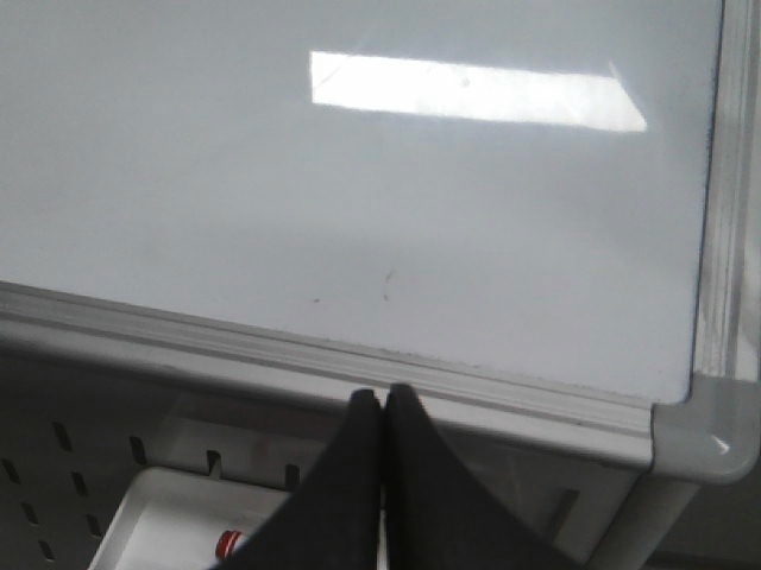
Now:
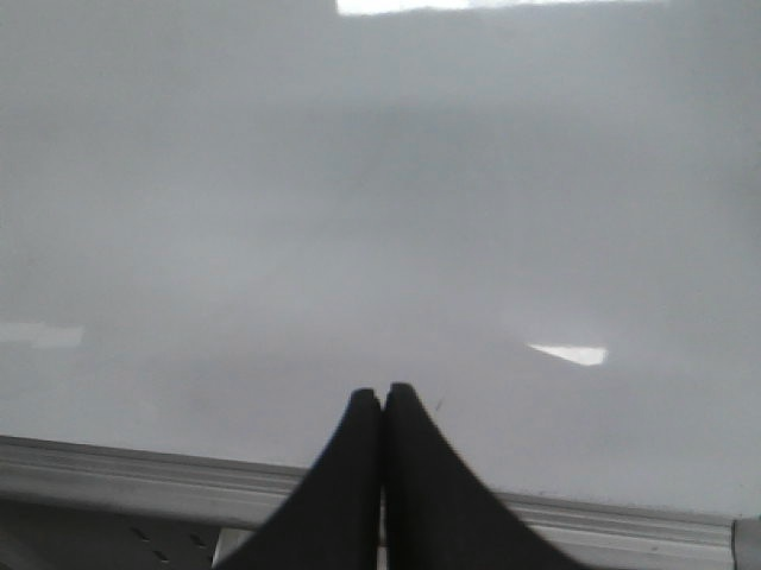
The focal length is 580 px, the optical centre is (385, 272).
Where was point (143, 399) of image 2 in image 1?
[93, 249]
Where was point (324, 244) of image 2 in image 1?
[298, 123]
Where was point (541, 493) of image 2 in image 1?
[476, 366]
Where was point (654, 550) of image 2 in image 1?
[578, 425]
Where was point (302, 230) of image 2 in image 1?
[279, 110]
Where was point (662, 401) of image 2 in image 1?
[593, 292]
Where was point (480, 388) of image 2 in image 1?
[429, 268]
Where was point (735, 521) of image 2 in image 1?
[654, 405]
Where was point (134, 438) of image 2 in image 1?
[76, 285]
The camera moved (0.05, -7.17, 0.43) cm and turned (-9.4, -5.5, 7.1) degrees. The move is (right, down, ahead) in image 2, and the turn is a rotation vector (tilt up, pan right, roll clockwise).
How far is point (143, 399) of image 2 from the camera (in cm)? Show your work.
Match in image 1: (93, 249)
Lens distortion: small
Without the rotation = (93, 249) rotated by (9.4, 5.5, -7.1) degrees = (150, 188)
Disparity in y = 188 − 399 = -211 px
Pixels from centre = 188 − 272 = -84 px
Depth = (focal length × move down − pixels from centre × move ahead) ÷ disparity = (580 × (-7.17) − (-84) × 0.43) ÷ (-211) = (-4158.6 − (-36.12)) ÷ (-211) = -4122.48 ÷ (-211) = 19.5 cm
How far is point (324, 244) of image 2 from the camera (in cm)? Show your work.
Match in image 1: (298, 123)
Lens distortion: small
Without the rotation = (298, 123) rotated by (9.4, 5.5, -7.1) degrees = (326, 28)
Disparity in y = 28 − 244 = -216 px
Pixels from centre = 28 − 272 = -244 px
Depth = (focal length × move down − pixels from centre × move ahead) ÷ disparity = (580 × (-7.17) − (-244) × 0.43) ÷ (-216) = (-4158.6 − (-104.92)) ÷ (-216) = -4053.68 ÷ (-216) = 18.8 cm
